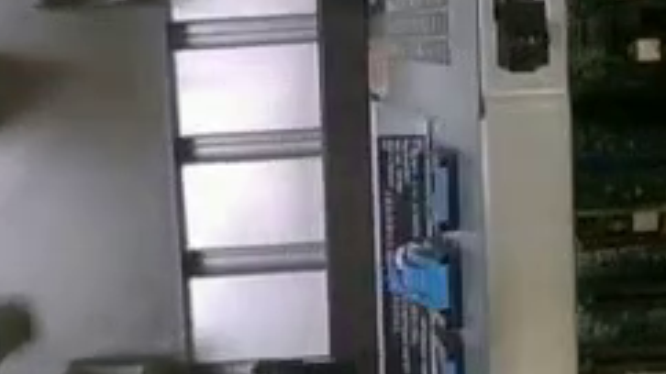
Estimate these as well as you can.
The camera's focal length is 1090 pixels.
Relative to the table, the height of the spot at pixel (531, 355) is 168 millimetres.
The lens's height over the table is 370 millimetres.
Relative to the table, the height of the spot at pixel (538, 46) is 168 millimetres.
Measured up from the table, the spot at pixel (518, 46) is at 168 millimetres.
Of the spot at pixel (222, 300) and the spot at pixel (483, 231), the spot at pixel (483, 231) is higher.
